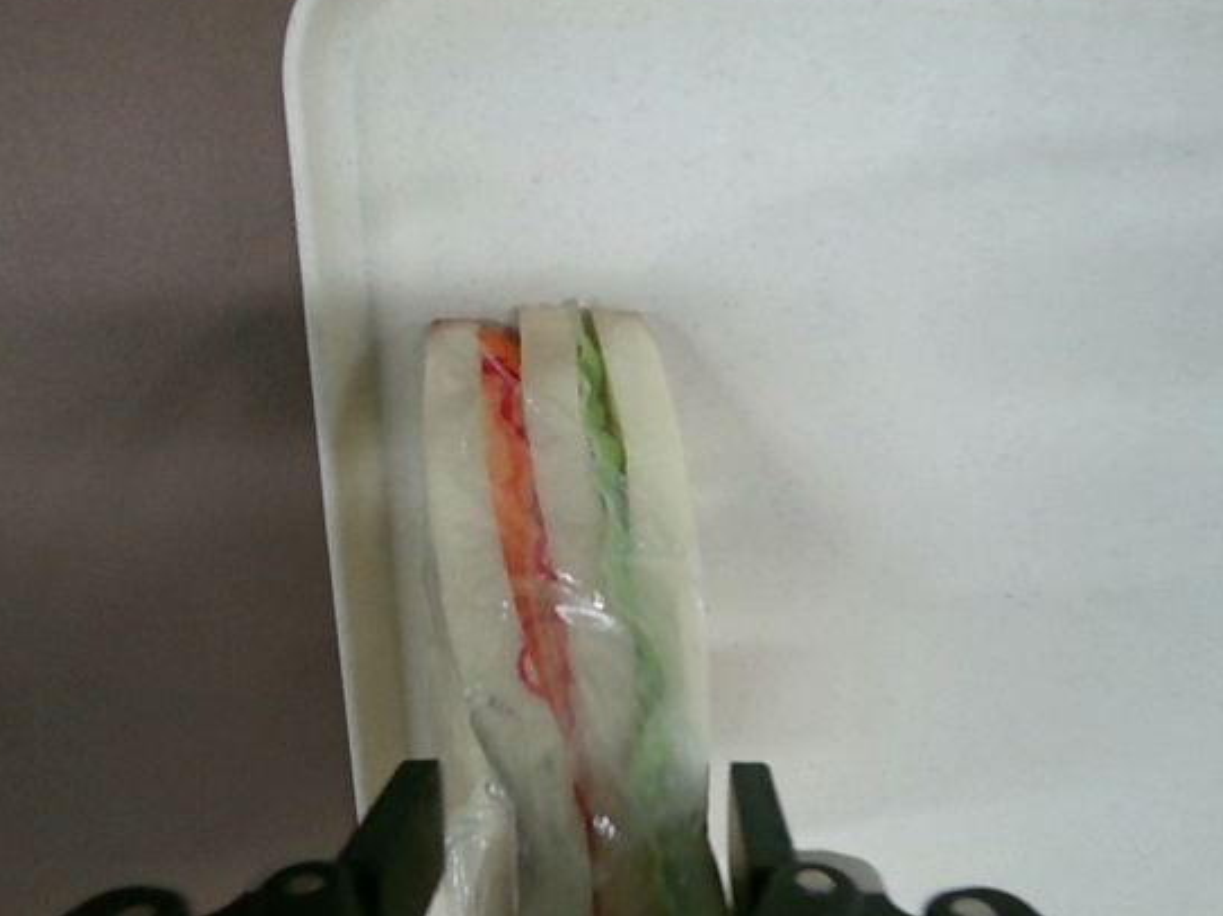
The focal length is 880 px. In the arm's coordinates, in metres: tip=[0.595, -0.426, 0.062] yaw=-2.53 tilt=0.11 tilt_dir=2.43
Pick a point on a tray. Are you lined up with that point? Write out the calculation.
Tray: pixel (1007, 305)
Going straight down, the gripper lands at: (588, 799)
Gap right in the image: about 0.095 m
Gap up in the image: about 0.087 m
Image right, in the arm's axes = (cos(yaw), sin(yaw)) = (cos(-2.53), sin(-2.53)) = (-0.819, -0.574)
Image up, in the arm's axes = (-sin(yaw), cos(yaw)) = (0.574, -0.819)
Move = gap right * image right + gap up * image up = 0.095 * (-0.819, -0.574) + 0.087 * (0.574, -0.819) = (-0.028, -0.126) m
Goal = tip + move = (0.595, -0.426) + (-0.028, -0.126) = (0.567, -0.552) m
Distance to move = sqrt((-0.028)^2 + (-0.126)^2) = 0.129 m
Lined up (within 0.02 m)? 0.129 >= 0.02, so no
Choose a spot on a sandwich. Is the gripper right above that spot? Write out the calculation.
Sandwich: pixel (562, 646)
Going straight down, the gripper lands at: (588, 799)
Gap right in the image: about -0.003 m
Gap up in the image: about 0.035 m
Image right, in the arm's axes = (cos(yaw), sin(yaw)) = (cos(-2.53), sin(-2.53)) = (-0.819, -0.574)
Image up, in the arm's axes = (-sin(yaw), cos(yaw)) = (0.574, -0.819)
Move = gap right * image right + gap up * image up = -0.003 * (-0.819, -0.574) + 0.035 * (0.574, -0.819) = (0.023, -0.027) m
Goal = tip + move = (0.595, -0.426) + (0.023, -0.027) = (0.618, -0.453) m
Distance to move = sqrt(0.023^2 + (-0.027)^2) = 0.035 m
Lined up (within 0.02 m)? 0.035 >= 0.02, so no
